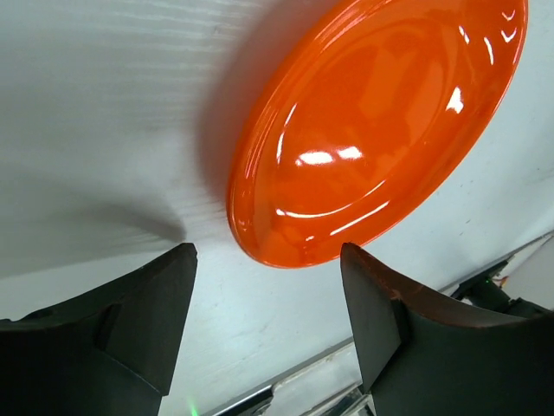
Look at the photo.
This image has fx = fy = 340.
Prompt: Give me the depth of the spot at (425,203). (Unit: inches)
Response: Roughly 10.4 inches.

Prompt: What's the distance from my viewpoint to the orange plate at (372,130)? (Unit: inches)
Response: The depth is 6.2 inches.

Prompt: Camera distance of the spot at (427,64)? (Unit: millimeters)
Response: Approximately 145 millimeters.

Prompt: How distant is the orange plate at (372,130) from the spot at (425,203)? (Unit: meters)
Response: Approximately 0.132 meters.

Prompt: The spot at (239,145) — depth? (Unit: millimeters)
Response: 121 millimeters from the camera.

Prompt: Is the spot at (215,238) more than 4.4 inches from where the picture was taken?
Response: Yes

